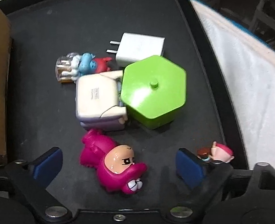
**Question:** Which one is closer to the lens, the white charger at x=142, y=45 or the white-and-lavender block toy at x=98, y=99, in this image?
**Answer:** white-and-lavender block toy

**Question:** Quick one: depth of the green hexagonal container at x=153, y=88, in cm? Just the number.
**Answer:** 16.5

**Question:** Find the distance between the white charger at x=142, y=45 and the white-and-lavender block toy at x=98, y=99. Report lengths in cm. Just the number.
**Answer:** 8.0

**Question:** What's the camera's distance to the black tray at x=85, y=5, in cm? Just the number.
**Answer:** 26.4

